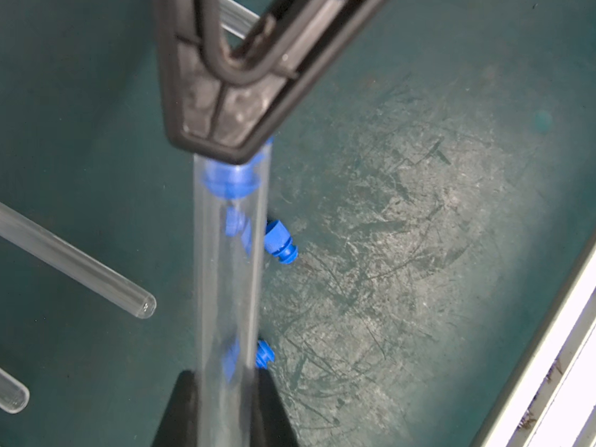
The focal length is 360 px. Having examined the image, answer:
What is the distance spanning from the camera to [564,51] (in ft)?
0.737

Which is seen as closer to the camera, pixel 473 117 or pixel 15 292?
pixel 15 292

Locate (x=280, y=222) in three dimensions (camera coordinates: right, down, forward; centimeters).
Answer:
(-1.1, -0.1, 20.2)

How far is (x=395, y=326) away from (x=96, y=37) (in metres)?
0.226

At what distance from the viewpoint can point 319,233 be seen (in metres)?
0.207

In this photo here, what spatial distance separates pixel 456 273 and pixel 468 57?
4.39 inches

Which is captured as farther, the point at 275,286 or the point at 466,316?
the point at 466,316

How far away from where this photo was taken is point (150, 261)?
19.0cm

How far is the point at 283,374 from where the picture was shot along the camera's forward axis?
0.207m

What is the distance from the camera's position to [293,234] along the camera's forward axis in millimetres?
204

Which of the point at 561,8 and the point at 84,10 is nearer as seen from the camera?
the point at 84,10

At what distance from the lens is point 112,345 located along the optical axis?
0.189 metres

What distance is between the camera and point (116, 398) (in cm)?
19.0

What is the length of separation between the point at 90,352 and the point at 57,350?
1.9 centimetres

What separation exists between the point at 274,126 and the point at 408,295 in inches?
6.93

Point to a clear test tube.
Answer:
(229, 292)

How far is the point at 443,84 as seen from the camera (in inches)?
8.43

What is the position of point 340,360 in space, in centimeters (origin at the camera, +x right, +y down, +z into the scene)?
(2.1, 7.0, 21.3)
